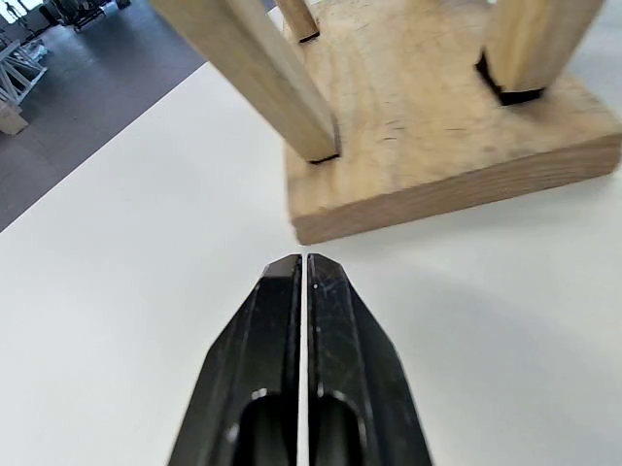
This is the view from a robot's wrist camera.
From the camera's point of view, is point (x=53, y=201) or point (x=362, y=239) farther away? Reply in plain English.
Answer: Point (x=53, y=201) lies farther out.
Any idea how far point (x=362, y=239) is from point (x=319, y=270) (cm)? Roughly is fine. Reply in plain English.
Answer: Just about 7 centimeters.
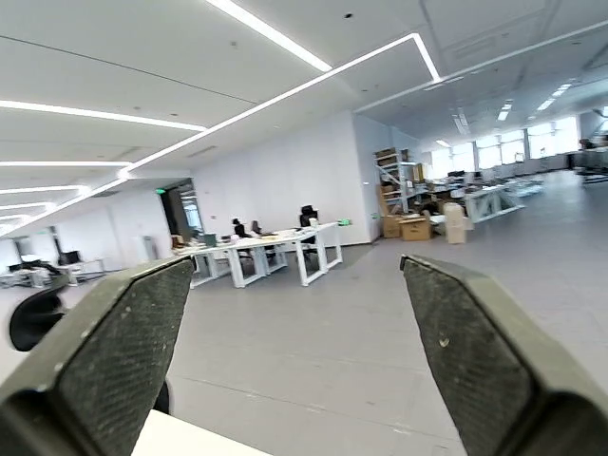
Any idea how far point (x=179, y=282) is from point (x=457, y=358) (cm)? Roughly is fine. Reply in plain English.
Answer: Just about 8 centimeters.
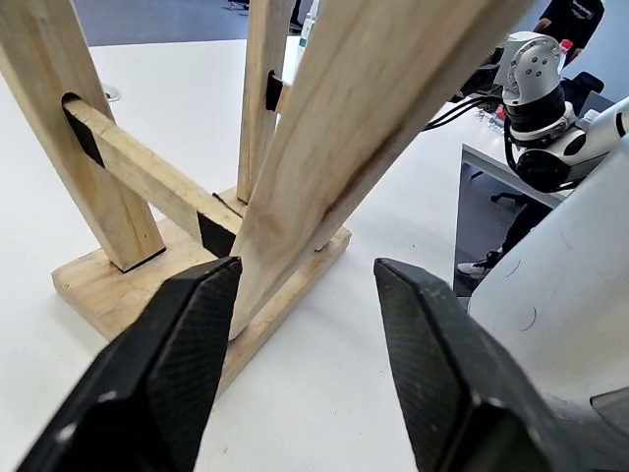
Any idea how far point (x=406, y=392) is from point (x=61, y=385) (cm)? Roughly is fine. Reply in plain English.
Answer: Just about 21 centimeters.
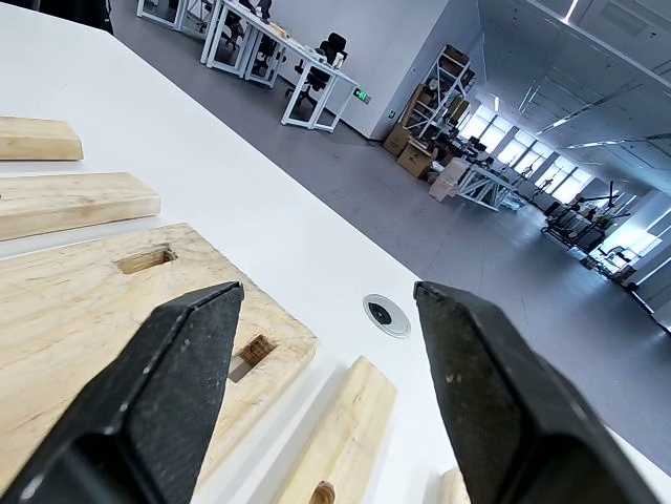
Any idea how far point (x=135, y=336) is from point (x=318, y=485) (cm)? Roughly is fine. Reply in plain English.
Answer: Just about 13 centimeters.
